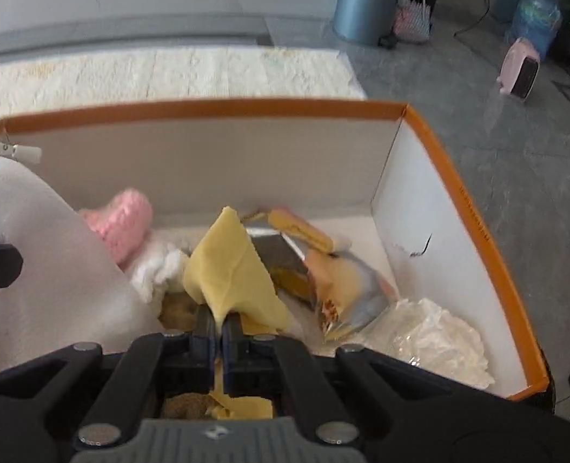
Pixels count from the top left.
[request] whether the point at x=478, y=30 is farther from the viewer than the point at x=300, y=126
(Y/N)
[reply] Y
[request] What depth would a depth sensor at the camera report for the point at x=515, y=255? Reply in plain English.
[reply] The point at x=515, y=255 appears at a camera distance of 0.95 meters.
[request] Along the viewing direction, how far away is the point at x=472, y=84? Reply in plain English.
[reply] The camera's distance to the point at x=472, y=84 comes out to 1.47 meters.
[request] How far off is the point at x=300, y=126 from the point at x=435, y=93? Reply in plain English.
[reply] As the crow flies, the point at x=435, y=93 to the point at x=300, y=126 is 1.29 meters.
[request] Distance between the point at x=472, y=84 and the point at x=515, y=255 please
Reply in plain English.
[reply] Straight-line distance, the point at x=472, y=84 to the point at x=515, y=255: 0.85 meters.
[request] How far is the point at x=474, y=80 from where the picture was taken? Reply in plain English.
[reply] The camera's distance to the point at x=474, y=80 comes out to 1.50 meters.
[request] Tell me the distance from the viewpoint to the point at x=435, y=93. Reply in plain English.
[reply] The point at x=435, y=93 sits 1.36 meters from the camera.
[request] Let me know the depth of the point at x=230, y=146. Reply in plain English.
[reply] From the lens, the point at x=230, y=146 is about 0.27 meters away.
